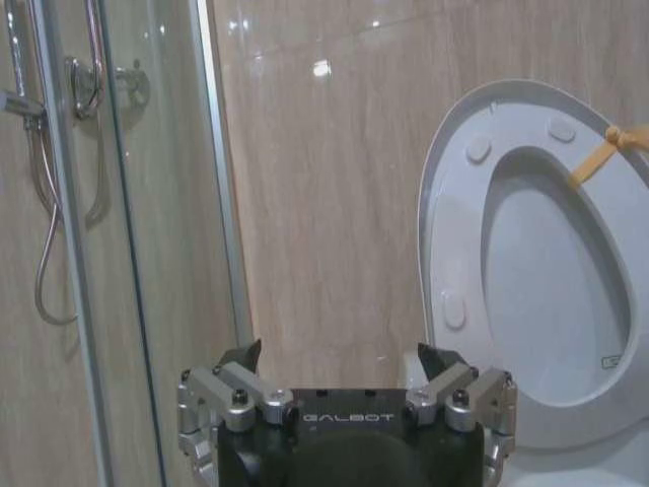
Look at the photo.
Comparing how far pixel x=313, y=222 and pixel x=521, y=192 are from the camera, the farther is pixel x=313, y=222.
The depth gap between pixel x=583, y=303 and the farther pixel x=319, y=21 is 33.3 centimetres.
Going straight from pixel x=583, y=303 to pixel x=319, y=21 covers 75.0 centimetres.
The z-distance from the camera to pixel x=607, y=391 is 44.5 centimetres.
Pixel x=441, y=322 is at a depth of 49.6 centimetres.
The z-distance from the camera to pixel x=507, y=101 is 58.1 centimetres.
